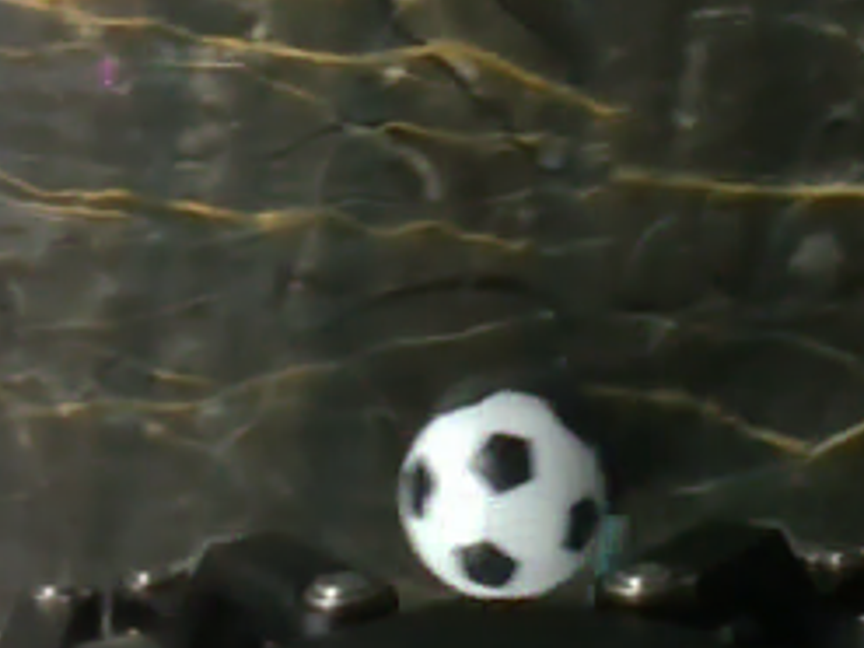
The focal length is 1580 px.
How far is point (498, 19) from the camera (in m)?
0.30
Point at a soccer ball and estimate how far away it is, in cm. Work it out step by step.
Pixel: (498, 495)
Edges: (427, 426), (573, 572)
Size in the image = sqrt((573 - 427)^2 + (572 - 426)^2) = 206 px
Physical size ≈ 3.5 cm
Depth = focal length * physical size / size in the image = 1580 * 3.5 / 206 = 26.8 cm
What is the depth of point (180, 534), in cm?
30.9
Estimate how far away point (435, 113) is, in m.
0.30
